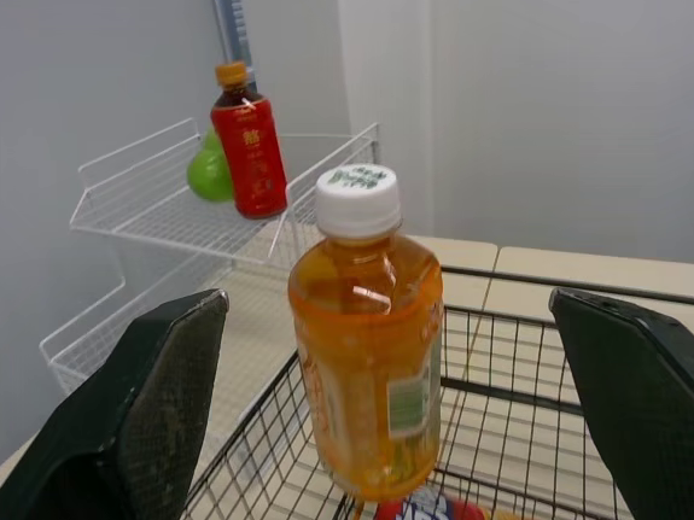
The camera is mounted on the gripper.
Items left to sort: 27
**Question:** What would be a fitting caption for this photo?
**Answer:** A gripper's view of a drink bottle above a wire basket.

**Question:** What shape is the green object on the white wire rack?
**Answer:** It looks rounded.

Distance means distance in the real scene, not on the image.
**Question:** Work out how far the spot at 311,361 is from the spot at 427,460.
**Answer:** around 8 centimetres

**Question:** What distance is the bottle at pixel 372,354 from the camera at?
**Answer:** around 17 centimetres

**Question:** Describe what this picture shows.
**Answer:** Two dark gripper fingers flank a white-capped bottle of orange liquid over a black wire basket, with a red-labelled bottle and a green object on a white wire rack behind.

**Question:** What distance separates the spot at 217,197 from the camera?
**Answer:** around 53 centimetres

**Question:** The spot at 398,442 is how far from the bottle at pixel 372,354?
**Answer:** around 5 centimetres

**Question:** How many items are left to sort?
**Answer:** 27 items

